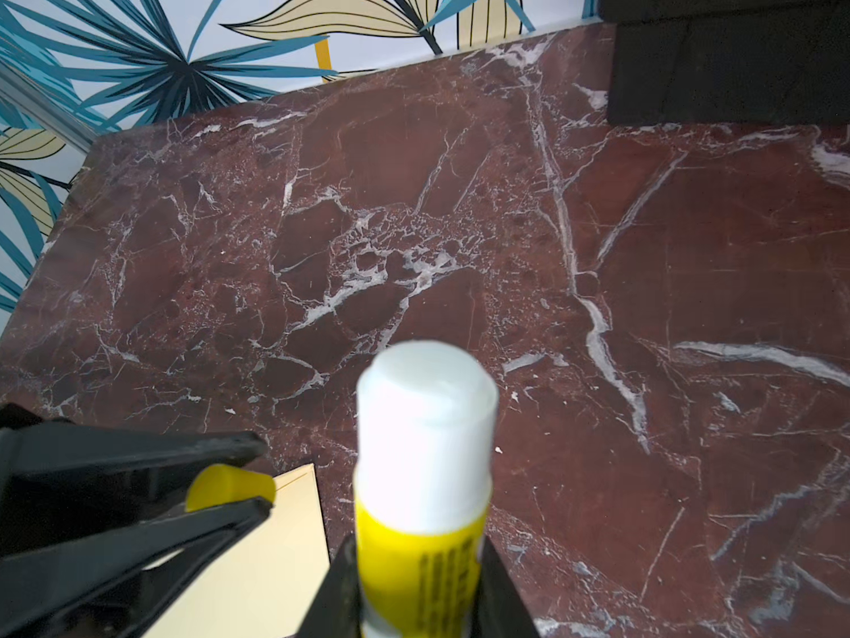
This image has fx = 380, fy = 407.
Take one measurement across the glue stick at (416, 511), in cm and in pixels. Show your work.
Actual size ≈ 2.3 cm
Edges: (354, 509), (486, 514)
Size in pixels = sqrt((486 - 354)^2 + (514 - 509)^2) = 132 px
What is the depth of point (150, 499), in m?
0.172
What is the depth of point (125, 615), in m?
0.148
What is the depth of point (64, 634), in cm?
12.7
